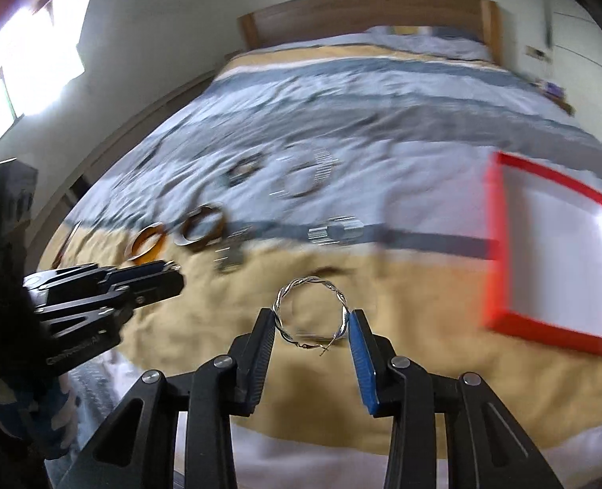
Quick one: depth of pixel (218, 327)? around 19.2 centimeters
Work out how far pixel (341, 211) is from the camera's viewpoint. around 25.6 centimeters
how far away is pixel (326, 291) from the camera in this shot around 20.1 centimeters
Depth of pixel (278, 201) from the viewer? around 28.7 centimeters
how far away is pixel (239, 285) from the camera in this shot around 22.1 centimeters
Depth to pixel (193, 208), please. around 33.0 centimeters
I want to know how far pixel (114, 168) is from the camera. around 67.3 centimeters
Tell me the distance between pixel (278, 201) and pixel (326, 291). around 13.4 centimeters
